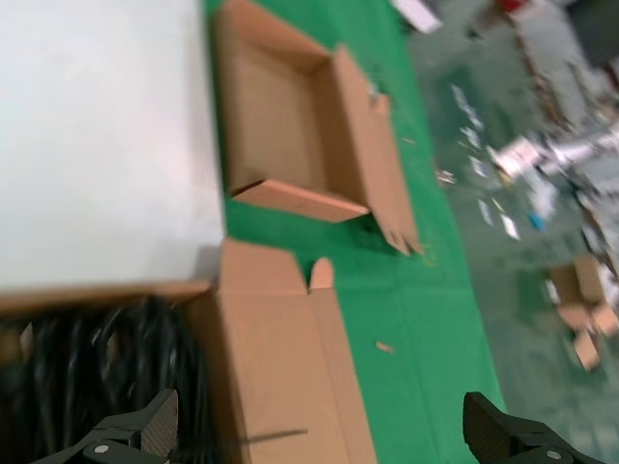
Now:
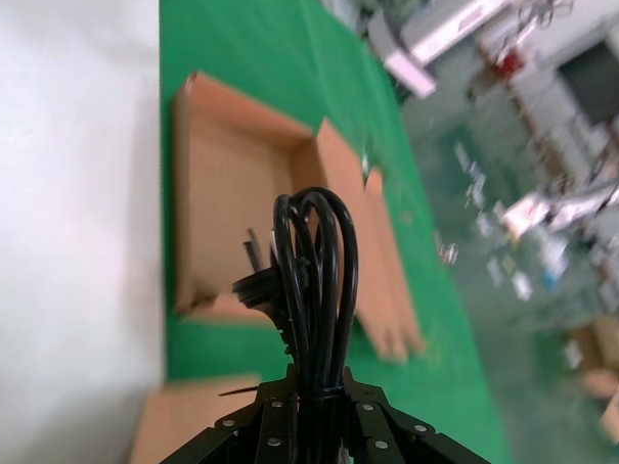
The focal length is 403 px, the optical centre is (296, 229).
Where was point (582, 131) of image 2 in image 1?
[582, 73]
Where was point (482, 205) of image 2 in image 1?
[476, 145]
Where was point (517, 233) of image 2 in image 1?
[509, 173]
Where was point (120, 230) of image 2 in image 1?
[182, 125]
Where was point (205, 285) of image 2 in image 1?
[256, 170]
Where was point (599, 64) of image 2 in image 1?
[607, 4]
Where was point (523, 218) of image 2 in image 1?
[516, 158]
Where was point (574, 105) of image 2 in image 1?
[576, 46]
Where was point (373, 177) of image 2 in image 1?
[381, 100]
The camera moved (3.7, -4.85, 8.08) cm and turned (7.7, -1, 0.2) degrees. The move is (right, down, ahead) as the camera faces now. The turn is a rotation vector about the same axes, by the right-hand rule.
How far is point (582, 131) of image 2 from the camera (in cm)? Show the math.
In image 1: (582, 73)
Lens distortion: small
Corrected for the turn = (582, 73) rotated by (-7.7, 1, -0.2) degrees = (580, 130)
Parallax in x = 580 - 582 = -2 px, too small to triangulate
Depth by eye ≈ 545.4 cm
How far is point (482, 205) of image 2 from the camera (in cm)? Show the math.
In image 1: (476, 145)
Lens distortion: small
Corrected for the turn = (476, 145) rotated by (-7.7, 1, -0.2) degrees = (481, 199)
Parallax in y = 199 - 205 = -6 px, too small to triangulate
Depth by eye ≈ 350.2 cm
